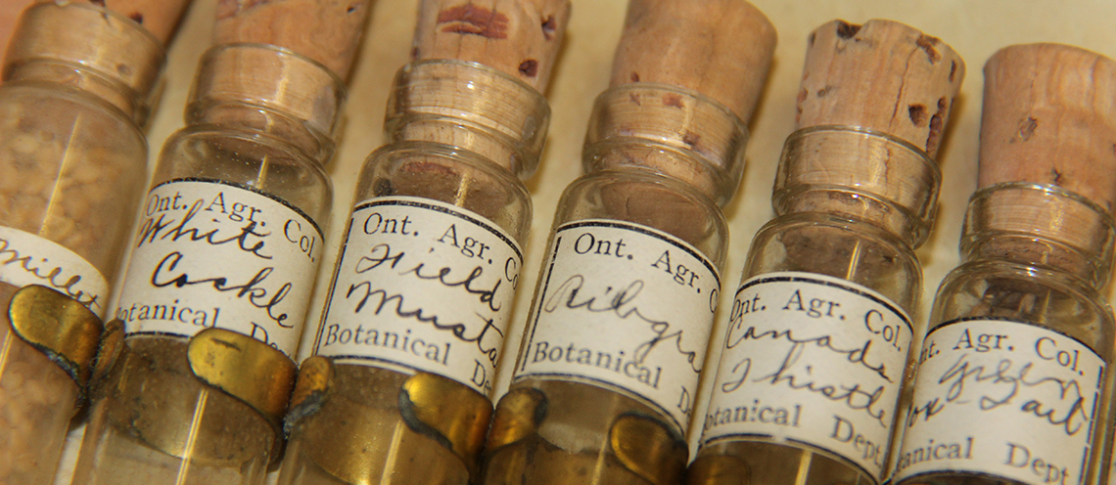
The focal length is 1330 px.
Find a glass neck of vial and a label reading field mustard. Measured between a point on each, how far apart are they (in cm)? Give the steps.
Glass neck of vial: pixel (469, 112), depth ≈ 10.8 cm
Label reading field mustard: pixel (422, 291), depth ≈ 10.2 cm
Difference in the image plane ≈ 1.5 cm
Depth difference = 10.8 - 10.2 = 0.6 cm
Distance = √(difference in the image plane² + depth difference²) = √(1.5² + 0.6²) = 1.6 cm
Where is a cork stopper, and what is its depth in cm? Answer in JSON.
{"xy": [881, 80], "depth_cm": 11.0}
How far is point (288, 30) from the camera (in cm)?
11.3
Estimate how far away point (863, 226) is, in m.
0.105
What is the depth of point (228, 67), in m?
0.110
